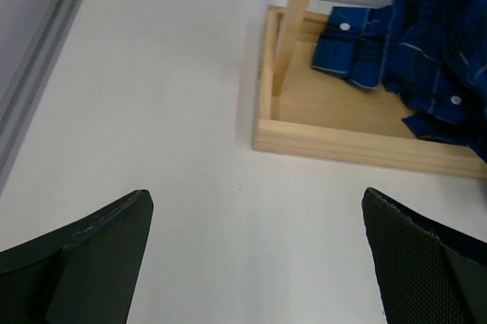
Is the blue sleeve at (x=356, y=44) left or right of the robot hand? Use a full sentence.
Horizontally, the blue sleeve at (x=356, y=44) is offset from the gripper to the right.

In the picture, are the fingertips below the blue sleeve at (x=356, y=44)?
Yes.

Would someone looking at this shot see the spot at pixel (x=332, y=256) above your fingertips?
No.

